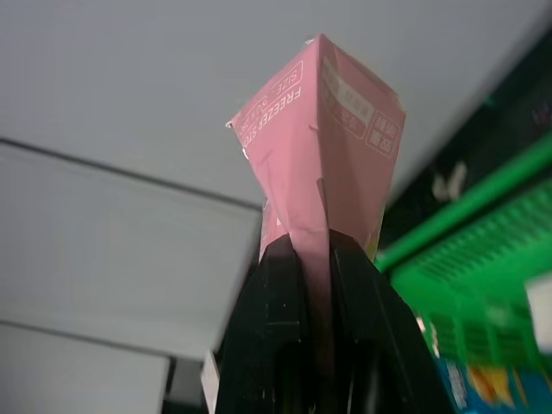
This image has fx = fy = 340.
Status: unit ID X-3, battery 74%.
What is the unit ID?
X-3
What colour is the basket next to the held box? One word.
Green
Is point column 281, row 187 less than 40 millimetres away from where the picture was taken? (yes/no)
no
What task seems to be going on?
A gripper is picking up or moving a pink box.
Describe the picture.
A black gripper holds a pink box with white printing in front of pale panels, with a bright green basket at the right.
